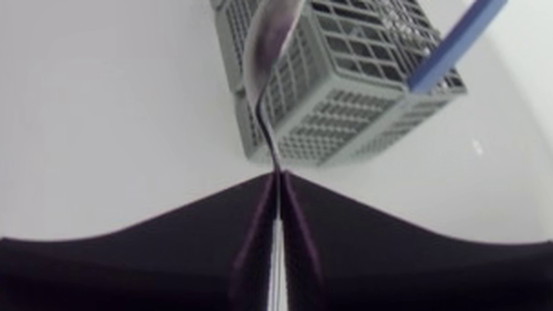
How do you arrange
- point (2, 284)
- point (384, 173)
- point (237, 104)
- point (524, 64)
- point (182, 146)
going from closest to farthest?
point (2, 284), point (182, 146), point (237, 104), point (384, 173), point (524, 64)

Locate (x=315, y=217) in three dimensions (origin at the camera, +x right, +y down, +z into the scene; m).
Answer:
(0.007, 0.011, 0.070)

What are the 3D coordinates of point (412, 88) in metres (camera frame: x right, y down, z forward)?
(0.090, -0.042, 0.261)

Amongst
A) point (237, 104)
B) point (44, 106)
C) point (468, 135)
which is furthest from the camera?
point (468, 135)

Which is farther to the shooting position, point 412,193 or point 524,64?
point 524,64

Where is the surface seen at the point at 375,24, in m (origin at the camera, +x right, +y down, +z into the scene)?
(0.075, -0.096, 0.292)

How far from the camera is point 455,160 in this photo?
470 mm

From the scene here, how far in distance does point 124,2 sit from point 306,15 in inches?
7.18

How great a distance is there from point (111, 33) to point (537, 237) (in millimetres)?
573

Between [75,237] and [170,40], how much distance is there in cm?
18.9

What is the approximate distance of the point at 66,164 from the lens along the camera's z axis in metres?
0.249

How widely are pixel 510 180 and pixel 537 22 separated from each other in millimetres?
356

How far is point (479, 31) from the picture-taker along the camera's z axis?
223mm

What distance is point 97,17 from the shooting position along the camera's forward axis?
31.0 cm

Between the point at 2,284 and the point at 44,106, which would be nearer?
the point at 2,284

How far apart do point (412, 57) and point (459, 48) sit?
0.054 metres

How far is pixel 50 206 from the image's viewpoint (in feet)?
0.760

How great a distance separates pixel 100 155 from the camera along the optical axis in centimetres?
26.5

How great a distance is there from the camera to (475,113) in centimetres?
55.7

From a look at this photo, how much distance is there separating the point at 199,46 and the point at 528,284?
0.346 m

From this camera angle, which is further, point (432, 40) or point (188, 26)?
point (188, 26)

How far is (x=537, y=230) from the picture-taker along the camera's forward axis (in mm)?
499

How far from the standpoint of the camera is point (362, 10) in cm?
28.2
